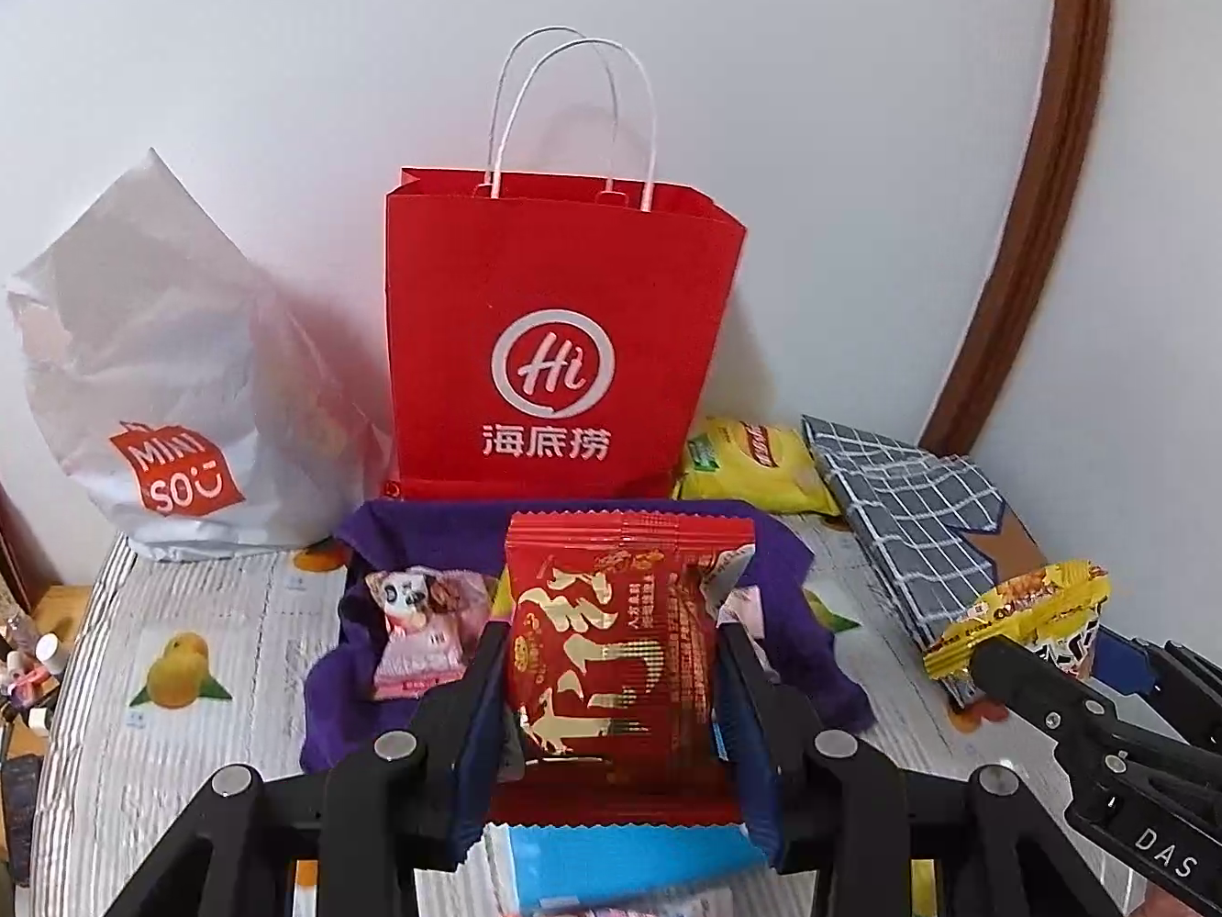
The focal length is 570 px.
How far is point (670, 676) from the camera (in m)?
0.096
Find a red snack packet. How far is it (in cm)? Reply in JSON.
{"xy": [609, 675], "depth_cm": 9.6}
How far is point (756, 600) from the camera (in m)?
0.430
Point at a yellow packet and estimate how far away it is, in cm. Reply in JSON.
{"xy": [731, 459], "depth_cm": 52.0}
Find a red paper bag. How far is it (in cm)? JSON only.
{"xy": [553, 310], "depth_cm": 35.3}
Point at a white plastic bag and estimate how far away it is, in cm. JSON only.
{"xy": [175, 389], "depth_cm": 25.9}
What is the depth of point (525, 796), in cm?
9.0
